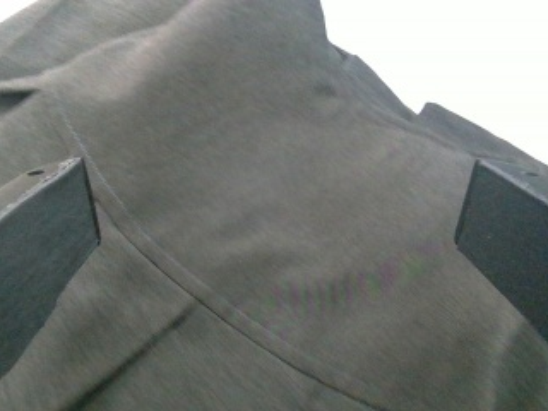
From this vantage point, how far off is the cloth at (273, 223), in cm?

14.2 cm

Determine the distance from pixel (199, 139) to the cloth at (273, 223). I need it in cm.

4.4 cm

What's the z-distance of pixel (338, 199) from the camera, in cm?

15.3 cm

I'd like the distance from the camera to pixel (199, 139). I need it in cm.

14.6 cm

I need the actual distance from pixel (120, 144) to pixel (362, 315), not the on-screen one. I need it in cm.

10.7 cm

